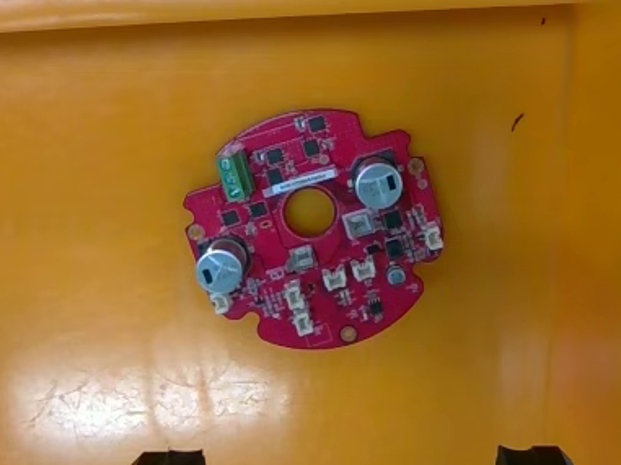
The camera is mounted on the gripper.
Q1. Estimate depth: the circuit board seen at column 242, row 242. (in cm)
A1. 23.4

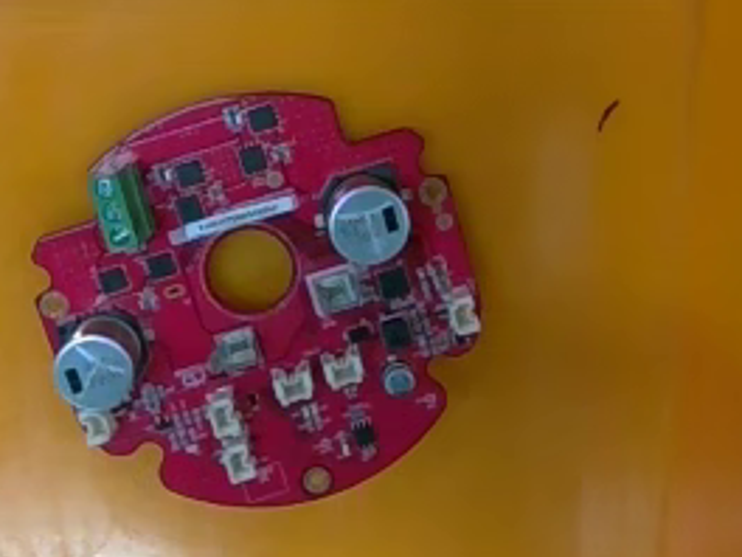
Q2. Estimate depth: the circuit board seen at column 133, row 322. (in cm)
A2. 23.4

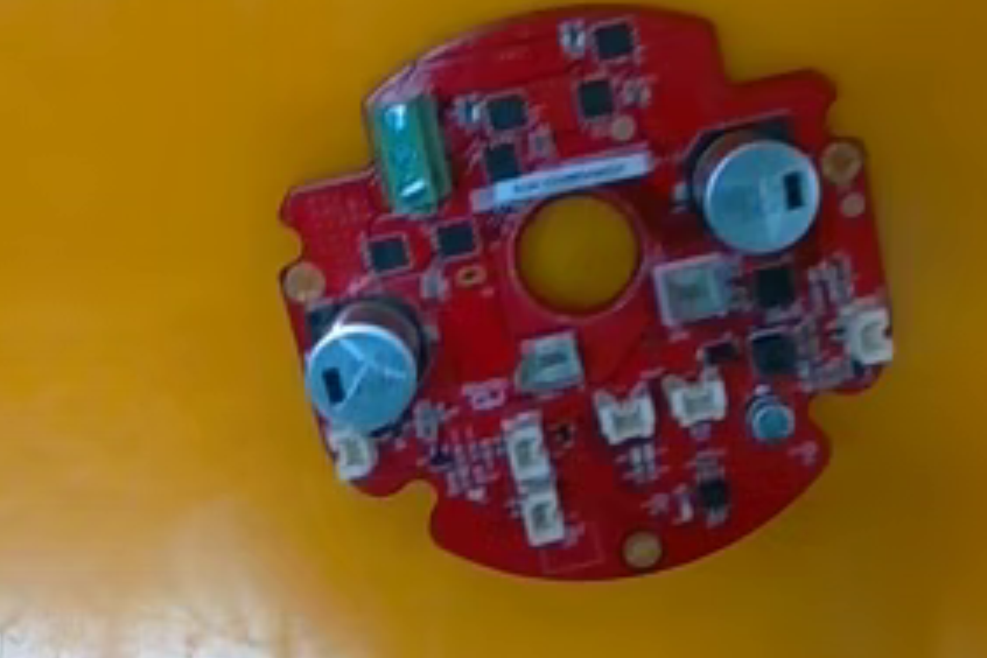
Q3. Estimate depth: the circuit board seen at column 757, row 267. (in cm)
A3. 21.1

